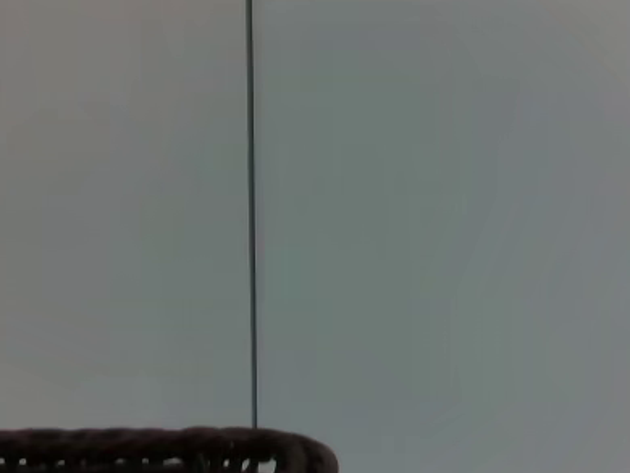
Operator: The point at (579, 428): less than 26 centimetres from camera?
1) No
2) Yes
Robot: 1
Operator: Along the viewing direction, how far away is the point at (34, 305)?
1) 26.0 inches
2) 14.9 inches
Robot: 1
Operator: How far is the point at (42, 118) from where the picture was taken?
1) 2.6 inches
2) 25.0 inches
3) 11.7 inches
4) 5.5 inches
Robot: 2
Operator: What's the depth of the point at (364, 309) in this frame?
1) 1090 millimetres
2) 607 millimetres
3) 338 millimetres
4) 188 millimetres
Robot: 2
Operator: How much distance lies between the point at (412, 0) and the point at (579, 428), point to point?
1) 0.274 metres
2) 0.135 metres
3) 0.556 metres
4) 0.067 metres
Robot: 1
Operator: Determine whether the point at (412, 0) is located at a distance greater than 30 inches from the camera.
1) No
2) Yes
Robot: 1
